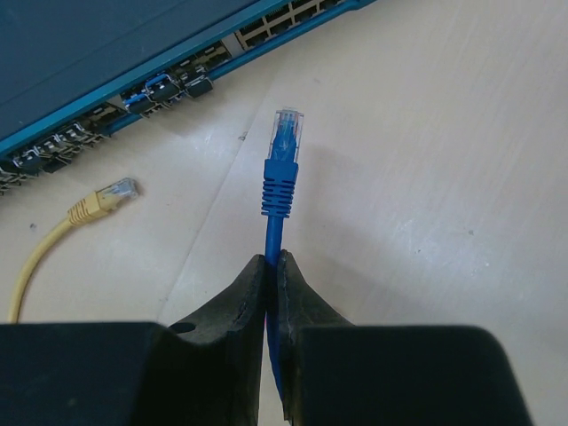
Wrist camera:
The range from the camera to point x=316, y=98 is 0.196 metres.
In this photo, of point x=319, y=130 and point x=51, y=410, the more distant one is point x=319, y=130.
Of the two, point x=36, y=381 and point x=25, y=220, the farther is point x=25, y=220.
